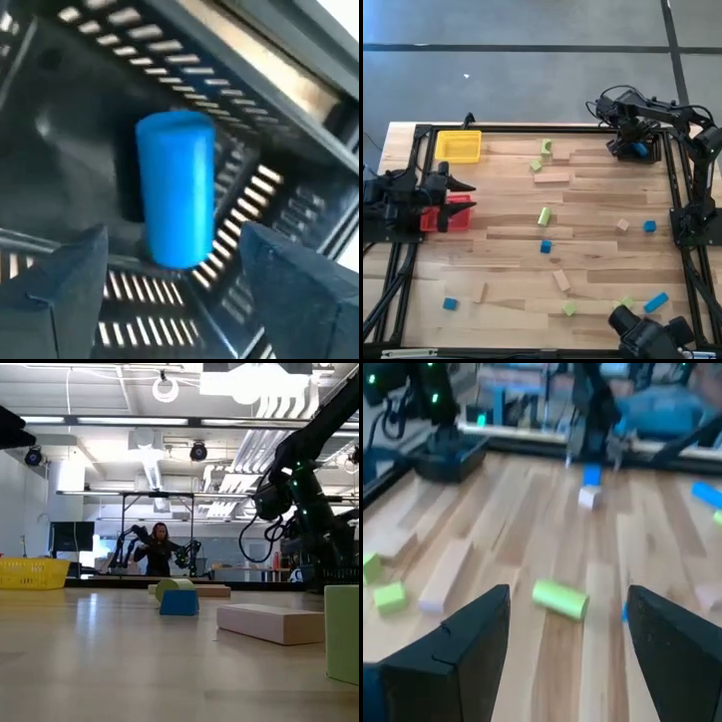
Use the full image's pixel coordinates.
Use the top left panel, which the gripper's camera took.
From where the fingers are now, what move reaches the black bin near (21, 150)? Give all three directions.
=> Left: 0.058 metres / up: 0.023 metres / forward: 0.022 metres
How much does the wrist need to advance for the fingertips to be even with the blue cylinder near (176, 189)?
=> 0.028 metres
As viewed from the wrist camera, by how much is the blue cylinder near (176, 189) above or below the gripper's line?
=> Up: 0.005 metres
